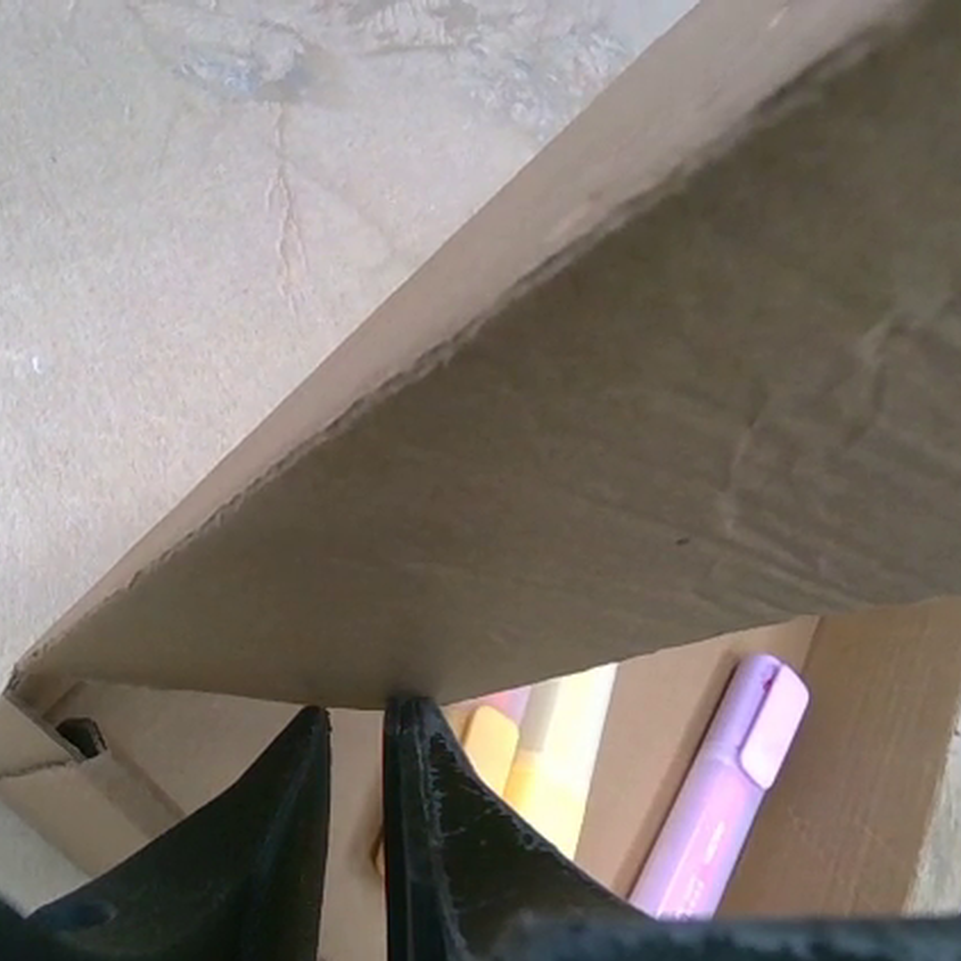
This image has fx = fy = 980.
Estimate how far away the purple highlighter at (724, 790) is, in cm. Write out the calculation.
Physical size: about 2.1 cm
Endpoints: (687, 774), (756, 805)
Size in pixels = sqrt((756 - 687)^2 + (805 - 774)^2) = 76 px
Distance = focal length * physical size / size in pixels = 980 * 2.1 / 76 = 27.1 cm
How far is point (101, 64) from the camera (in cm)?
23.9
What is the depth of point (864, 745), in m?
0.28
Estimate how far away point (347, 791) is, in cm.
22.5
